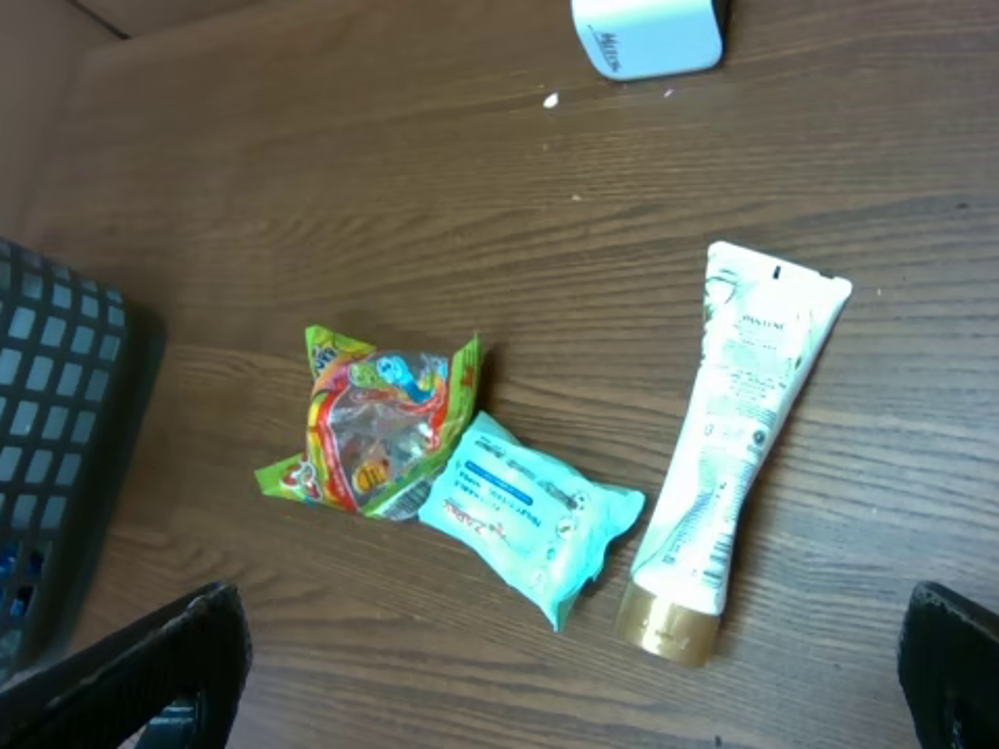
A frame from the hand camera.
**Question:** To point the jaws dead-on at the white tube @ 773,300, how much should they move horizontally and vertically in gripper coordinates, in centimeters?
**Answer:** right 10.2 cm, then down 3.9 cm

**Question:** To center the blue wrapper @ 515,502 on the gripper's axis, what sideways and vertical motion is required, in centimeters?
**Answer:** left 3.3 cm, then down 15.4 cm

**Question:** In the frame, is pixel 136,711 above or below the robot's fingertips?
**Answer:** below

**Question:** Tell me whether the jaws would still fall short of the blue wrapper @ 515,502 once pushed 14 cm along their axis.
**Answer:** yes

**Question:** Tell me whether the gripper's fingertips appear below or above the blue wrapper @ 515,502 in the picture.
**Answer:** below

